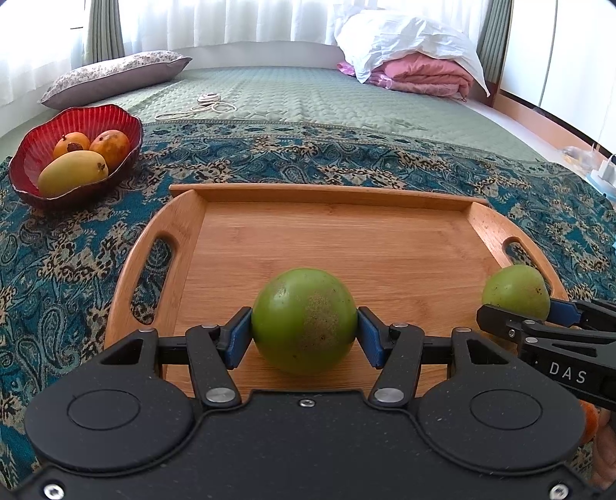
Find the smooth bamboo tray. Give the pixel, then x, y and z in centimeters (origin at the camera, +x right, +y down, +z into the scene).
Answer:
[331, 235], at (2.3, -0.6, 26.1)

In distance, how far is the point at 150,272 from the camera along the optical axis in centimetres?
21.0

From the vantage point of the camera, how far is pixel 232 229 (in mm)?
255

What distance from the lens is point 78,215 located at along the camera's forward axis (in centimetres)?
26.5

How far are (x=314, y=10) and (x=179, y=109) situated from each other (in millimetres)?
1057

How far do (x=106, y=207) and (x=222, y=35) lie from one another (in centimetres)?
139.0

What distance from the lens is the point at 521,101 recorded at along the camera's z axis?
3.541 feet

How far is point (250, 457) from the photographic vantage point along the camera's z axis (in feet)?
0.135

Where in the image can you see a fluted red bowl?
(35, 154)

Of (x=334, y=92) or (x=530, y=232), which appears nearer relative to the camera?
(x=530, y=232)

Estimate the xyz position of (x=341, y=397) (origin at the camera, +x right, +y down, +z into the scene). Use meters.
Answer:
(0.008, 0.037, 0.060)

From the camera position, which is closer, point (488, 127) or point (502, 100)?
point (488, 127)

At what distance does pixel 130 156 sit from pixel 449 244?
1.269 feet

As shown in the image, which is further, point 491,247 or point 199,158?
point 199,158

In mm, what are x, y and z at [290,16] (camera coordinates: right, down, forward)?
(-82, -1160, 1139)

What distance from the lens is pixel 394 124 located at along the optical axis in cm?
61.5

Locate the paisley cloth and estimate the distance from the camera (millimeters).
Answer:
(69, 250), 219 millimeters

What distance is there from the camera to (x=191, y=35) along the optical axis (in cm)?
113.8

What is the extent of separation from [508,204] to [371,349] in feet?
1.247

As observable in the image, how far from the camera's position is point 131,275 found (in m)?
0.165
